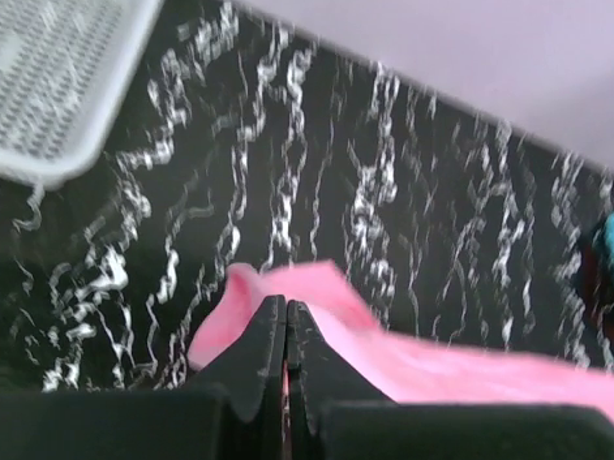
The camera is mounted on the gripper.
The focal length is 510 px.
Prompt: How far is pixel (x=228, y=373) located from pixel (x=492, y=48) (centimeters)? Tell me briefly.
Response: Close to 71.7 cm.

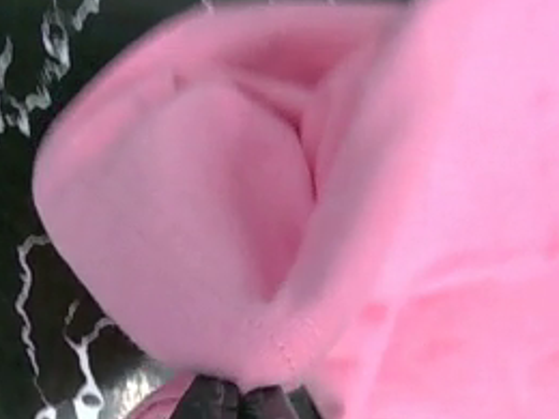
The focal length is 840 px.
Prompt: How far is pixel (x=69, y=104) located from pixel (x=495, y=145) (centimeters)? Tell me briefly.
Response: Close to 16.2 cm.

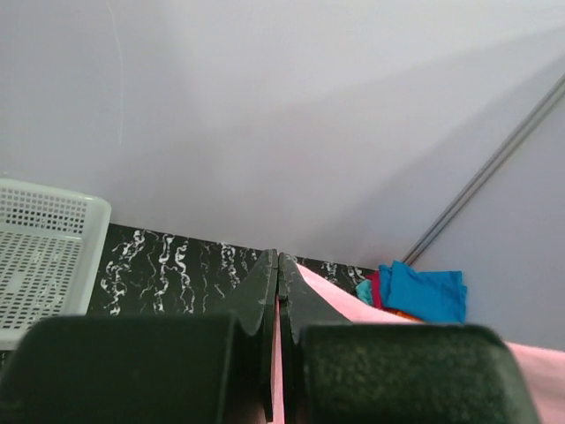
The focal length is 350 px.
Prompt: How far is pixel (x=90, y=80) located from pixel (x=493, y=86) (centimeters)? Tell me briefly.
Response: Close to 90.6 cm.

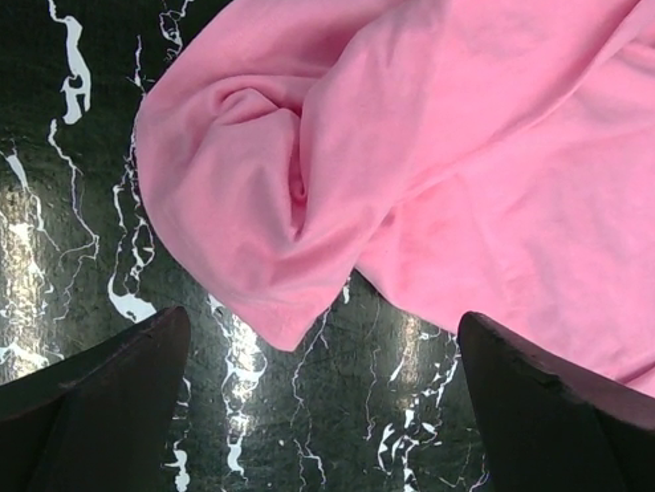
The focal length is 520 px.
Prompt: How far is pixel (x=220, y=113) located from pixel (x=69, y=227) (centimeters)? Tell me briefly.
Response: Close to 10.0 cm.

